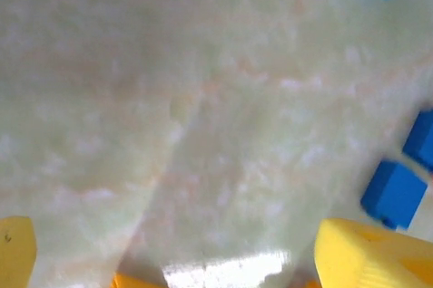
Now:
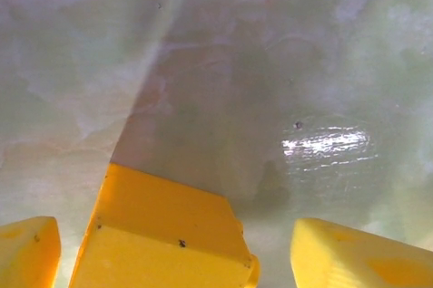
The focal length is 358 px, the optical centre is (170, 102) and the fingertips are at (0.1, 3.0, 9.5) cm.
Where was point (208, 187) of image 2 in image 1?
[162, 285]
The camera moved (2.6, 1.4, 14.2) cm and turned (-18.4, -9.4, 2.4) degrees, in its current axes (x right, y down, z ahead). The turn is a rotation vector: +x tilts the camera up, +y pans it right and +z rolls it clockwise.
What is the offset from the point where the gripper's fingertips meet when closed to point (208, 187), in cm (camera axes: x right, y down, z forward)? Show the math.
Same point in image 1: (162, 285)
Lens distortion: small, but the point shifts too little to triangulate reliably
Depth ≈ 11.0 cm
Right of the camera = (x - centre x) · depth / focal length = (208 - 170) · 11.0 / 358 = 1.2 cm
Down from the camera = (y - centre y) · depth / focal length = (187 - 102) · 11.0 / 358 = 2.6 cm
From the fingertips = (right, down, depth) - fingertips = (1.2, 2.6, 11.0) - (0.1, 3.0, 9.5) = (1.1, -0.4, 1.5) cm
If I closed now, would that point be between the fingertips? maybe
